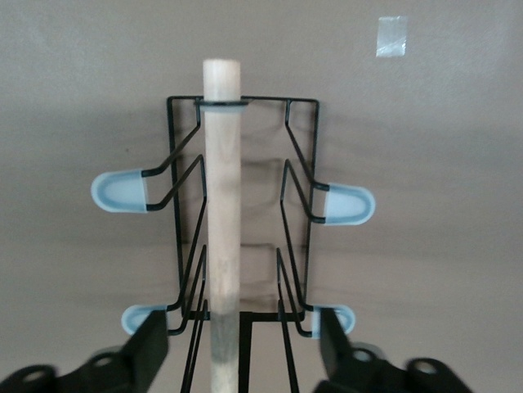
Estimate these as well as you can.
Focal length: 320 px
The wooden rod @ (221, 73) is how far from the camera?
(A) 21.7cm
(B) 10.7cm
=> B
In the tool frame, what's the up-or-down component of the offset to the wooden rod @ (221, 73) from the tool axis?
(A) 11.0cm down
(B) 11.0cm up
=> B
Estimate how far the wooden rod @ (221, 73) sits to the left or right of the gripper tips. Answer in cm.
=> 0.4cm to the left
